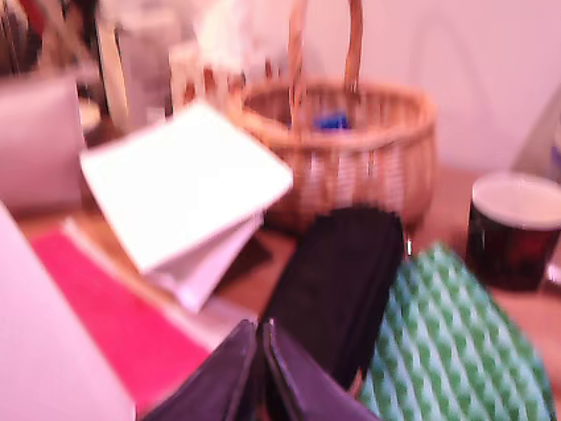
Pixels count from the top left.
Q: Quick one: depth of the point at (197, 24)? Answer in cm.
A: 78.3
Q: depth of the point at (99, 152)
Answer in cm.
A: 62.4
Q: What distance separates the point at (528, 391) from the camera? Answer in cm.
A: 37.2
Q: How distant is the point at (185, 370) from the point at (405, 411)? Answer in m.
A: 0.161
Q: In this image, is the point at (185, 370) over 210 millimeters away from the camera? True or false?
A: True.
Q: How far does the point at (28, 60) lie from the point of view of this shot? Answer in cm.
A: 86.6
